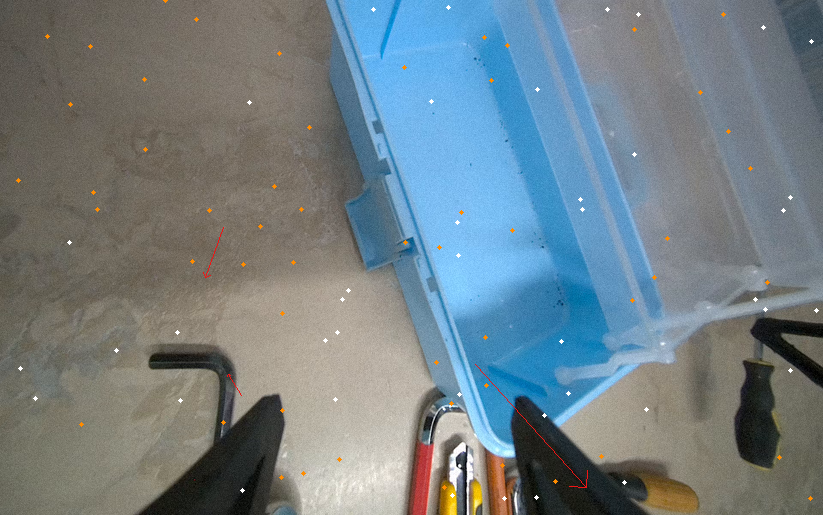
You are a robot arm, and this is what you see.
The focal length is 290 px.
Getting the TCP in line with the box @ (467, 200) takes 63 mm right and 14 mm up.
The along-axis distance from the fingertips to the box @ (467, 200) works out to 168 mm.
